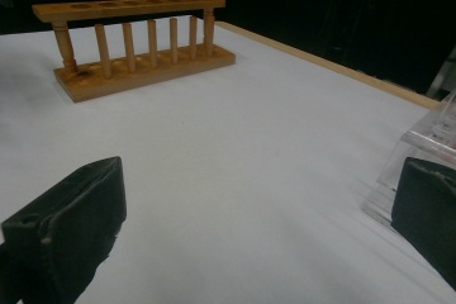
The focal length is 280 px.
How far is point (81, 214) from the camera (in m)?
0.064
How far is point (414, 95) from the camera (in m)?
0.449
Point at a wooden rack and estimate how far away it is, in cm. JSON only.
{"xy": [95, 79], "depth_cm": 32.1}
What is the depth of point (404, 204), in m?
0.082
